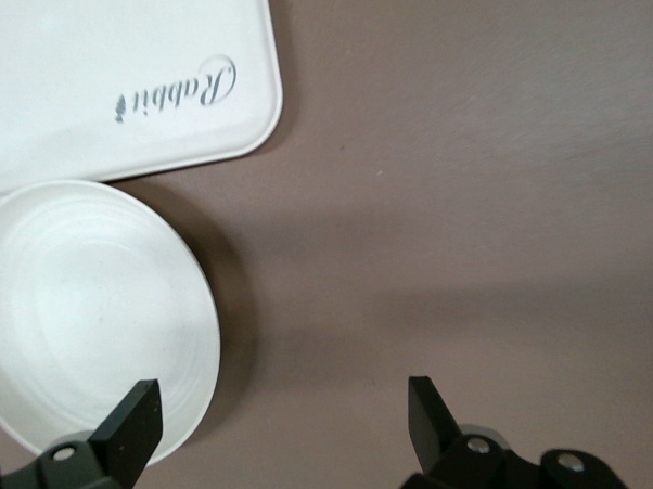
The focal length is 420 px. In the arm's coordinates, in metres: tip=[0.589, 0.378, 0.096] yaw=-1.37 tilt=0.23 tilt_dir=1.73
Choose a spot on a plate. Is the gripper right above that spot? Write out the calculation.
Plate: at (89, 301)
Where the gripper would land: (330, 311)
Gap right in the image ≈ -0.172 m
Gap up in the image ≈ -0.001 m
Image right, in the arm's axes = (cos(yaw), sin(yaw)) = (cos(-1.37), sin(-1.37)) = (0.199, -0.980)
Image up, in the arm's axes = (-sin(yaw), cos(yaw)) = (0.980, 0.199)
Move = gap right × image right + gap up × image up = -0.172 × (0.199, -0.980) + (-0.001) × (0.980, 0.199) = (-0.035, 0.168) m
New position = tip + move = (0.589, 0.378) + (-0.035, 0.168) = (0.554, 0.546) m
Length of the move = √((-0.035)² + 0.168²) = 0.172 m
Lined up (within 0.02 m)? 0.172 ≥ 0.02, so no
